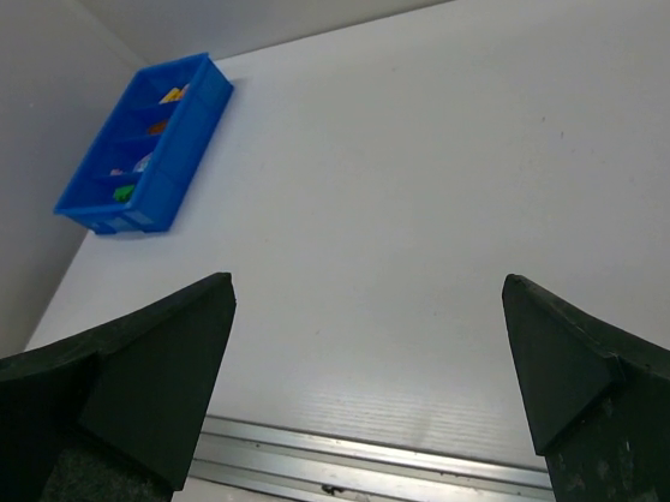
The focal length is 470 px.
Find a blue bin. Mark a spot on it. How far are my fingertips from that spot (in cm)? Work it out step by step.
Where the fingertips would meet: pixel (366, 285), depth ≈ 14.9 cm
Blue bin: pixel (127, 135), depth ≈ 90.7 cm
Ahead = object depth − fingertip depth = 90.7 − 14.9 = 75.8 cm
Right of the fingertips ≈ -49.4 cm
Down from the fingertips ≈ -19.3 cm
Straight-line distance = √(ahead² + right² + down²) = √(75.8² + (-49.4)² + (-19.3)²) = 92.5 cm
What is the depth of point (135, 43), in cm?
102.1
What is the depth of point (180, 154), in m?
0.80
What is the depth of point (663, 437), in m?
0.06
